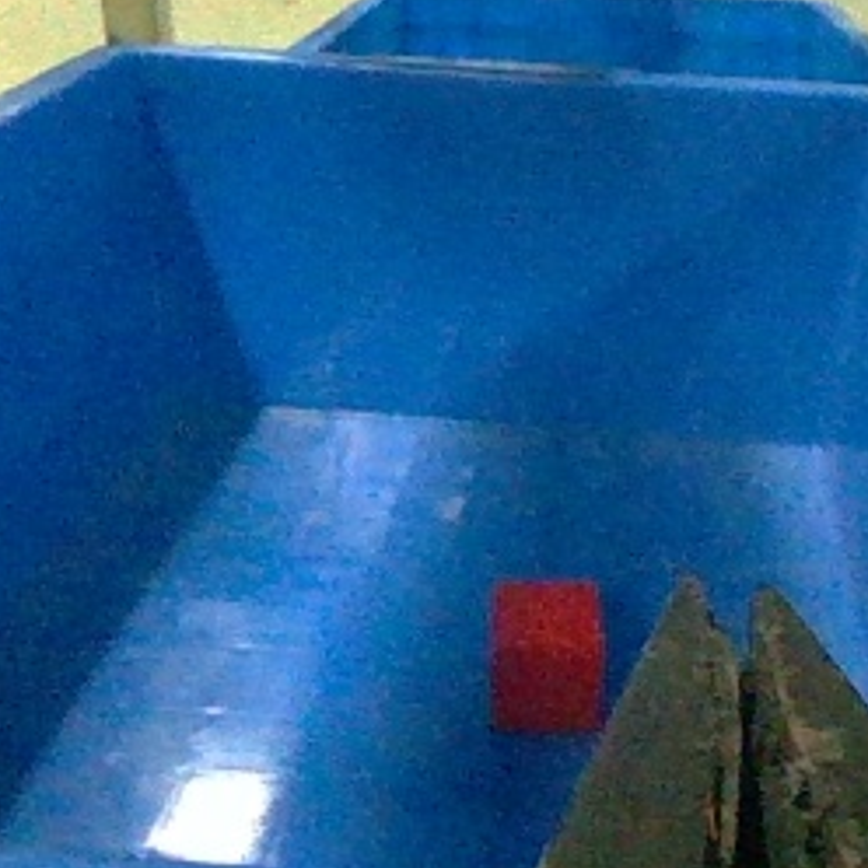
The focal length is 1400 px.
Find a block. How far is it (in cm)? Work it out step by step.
Pixel: (551, 652)
Edges: (549, 582), (549, 733)
Size in the image = 733 - 582 = 151 px
Actual size ~ 4.9 cm
Distance = focal length * actual size / size in the image = 1400 * 4.9 / 151 = 45.4 cm
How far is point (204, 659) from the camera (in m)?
0.490
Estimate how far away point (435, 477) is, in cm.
61.9
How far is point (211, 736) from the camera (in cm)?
45.5
